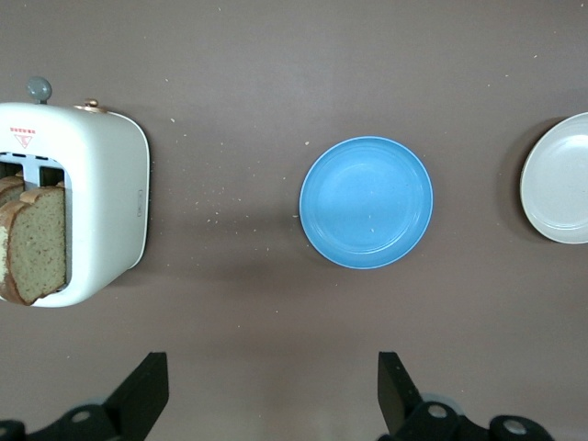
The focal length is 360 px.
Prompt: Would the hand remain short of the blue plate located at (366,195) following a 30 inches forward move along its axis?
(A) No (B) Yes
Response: (A) No

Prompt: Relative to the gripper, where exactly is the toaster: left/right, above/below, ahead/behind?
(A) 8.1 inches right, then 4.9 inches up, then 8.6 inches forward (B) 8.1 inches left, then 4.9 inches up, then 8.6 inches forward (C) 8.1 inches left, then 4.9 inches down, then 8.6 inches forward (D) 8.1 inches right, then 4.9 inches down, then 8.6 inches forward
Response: (B) 8.1 inches left, then 4.9 inches up, then 8.6 inches forward

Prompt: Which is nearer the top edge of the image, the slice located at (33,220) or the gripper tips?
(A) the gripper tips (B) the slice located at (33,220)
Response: (B) the slice located at (33,220)

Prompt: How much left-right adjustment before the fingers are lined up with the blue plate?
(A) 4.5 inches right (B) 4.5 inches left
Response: (A) 4.5 inches right

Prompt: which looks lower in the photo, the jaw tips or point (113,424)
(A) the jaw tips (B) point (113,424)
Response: (B) point (113,424)

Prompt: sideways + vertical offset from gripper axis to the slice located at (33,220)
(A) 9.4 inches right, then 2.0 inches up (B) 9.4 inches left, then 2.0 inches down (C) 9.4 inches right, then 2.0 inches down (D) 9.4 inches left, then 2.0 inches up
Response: (D) 9.4 inches left, then 2.0 inches up

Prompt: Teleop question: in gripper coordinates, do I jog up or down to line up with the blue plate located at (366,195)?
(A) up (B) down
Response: (A) up

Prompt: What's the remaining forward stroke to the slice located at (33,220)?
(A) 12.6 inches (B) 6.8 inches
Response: (B) 6.8 inches

